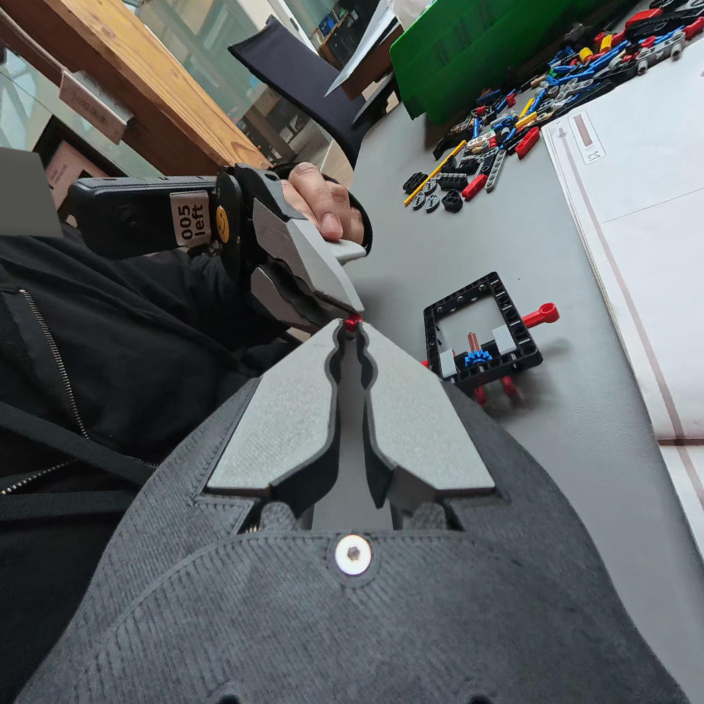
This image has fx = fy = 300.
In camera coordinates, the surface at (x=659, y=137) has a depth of 178 millimeters.
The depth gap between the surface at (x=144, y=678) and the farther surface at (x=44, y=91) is 2696 millimeters.
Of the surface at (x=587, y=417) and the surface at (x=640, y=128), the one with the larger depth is the surface at (x=640, y=128).
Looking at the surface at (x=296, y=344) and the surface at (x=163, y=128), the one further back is the surface at (x=163, y=128).
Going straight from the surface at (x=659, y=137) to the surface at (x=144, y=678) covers 306 millimeters.
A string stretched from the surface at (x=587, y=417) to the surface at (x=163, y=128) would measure 973 millimeters.
